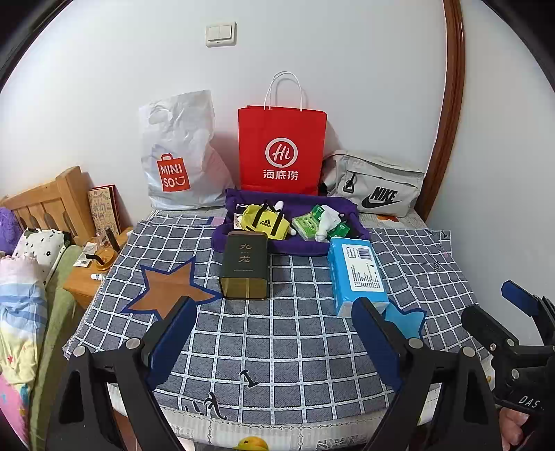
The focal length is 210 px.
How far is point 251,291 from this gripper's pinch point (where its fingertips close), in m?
0.237

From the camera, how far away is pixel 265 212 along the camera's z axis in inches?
19.69

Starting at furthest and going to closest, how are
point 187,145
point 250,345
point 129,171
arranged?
point 129,171 → point 187,145 → point 250,345

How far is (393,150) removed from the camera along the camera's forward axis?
62.9 cm

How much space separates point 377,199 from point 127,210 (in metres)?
0.963

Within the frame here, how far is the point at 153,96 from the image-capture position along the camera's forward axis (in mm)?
489

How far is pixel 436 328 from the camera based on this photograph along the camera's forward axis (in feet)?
1.028

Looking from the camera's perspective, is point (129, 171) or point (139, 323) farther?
point (129, 171)

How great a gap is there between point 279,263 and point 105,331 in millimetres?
379

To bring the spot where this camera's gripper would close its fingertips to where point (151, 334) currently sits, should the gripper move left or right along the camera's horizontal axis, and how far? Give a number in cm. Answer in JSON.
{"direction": "left", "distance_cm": 5.1}

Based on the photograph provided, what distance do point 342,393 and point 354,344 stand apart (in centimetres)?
8.9

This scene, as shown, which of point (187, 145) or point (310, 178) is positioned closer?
point (187, 145)

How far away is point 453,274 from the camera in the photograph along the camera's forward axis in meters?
0.420

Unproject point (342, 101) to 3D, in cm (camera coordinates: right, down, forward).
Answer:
(21.2, -43.3, 53.6)

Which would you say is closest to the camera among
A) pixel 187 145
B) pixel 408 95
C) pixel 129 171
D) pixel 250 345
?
pixel 250 345

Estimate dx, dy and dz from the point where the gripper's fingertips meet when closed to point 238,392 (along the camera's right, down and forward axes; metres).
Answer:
(-0.050, 0.178, 0.112)

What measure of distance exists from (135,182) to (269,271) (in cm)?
65.9

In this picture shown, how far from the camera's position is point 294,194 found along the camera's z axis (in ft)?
1.975

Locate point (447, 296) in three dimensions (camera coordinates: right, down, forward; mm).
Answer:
(415, 133, 373)

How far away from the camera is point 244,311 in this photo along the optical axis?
1.155 ft

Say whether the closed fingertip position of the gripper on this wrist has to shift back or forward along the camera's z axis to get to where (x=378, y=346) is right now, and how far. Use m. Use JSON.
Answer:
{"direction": "back", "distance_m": 0.053}

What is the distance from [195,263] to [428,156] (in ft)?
2.903

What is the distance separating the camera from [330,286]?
1.320 ft

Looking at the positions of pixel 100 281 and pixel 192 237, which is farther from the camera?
pixel 100 281

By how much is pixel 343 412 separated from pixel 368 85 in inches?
31.75

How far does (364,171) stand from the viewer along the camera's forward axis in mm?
557

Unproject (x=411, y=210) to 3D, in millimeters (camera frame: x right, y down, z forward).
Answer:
(522, -118, 686)
